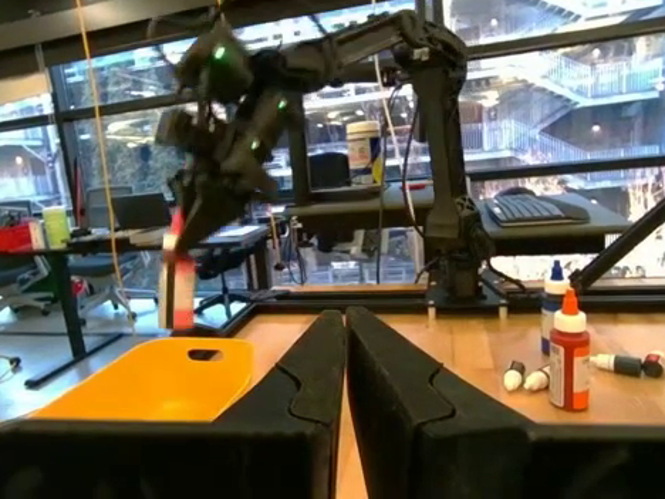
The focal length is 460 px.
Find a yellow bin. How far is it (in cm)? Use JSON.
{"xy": [155, 385], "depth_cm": 50.9}
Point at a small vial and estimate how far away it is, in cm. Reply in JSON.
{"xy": [513, 377], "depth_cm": 50.0}
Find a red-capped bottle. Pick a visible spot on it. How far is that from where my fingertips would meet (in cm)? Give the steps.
Where the fingertips would meet: pixel (346, 327), depth ≈ 11.0 cm
Red-capped bottle: pixel (570, 337), depth ≈ 43.4 cm
Forward = object depth − fingertip depth = 43.4 − 11.0 = 32.4 cm
Right of the fingertips ≈ 24.3 cm
Down from the fingertips ≈ 6.7 cm
Straight-line distance = √(forward² + right² + down²) = √(32.4² + 24.3² + 6.7²) = 41.1 cm
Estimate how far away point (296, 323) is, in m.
0.763
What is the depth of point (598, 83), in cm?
286.7
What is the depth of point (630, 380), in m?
0.490
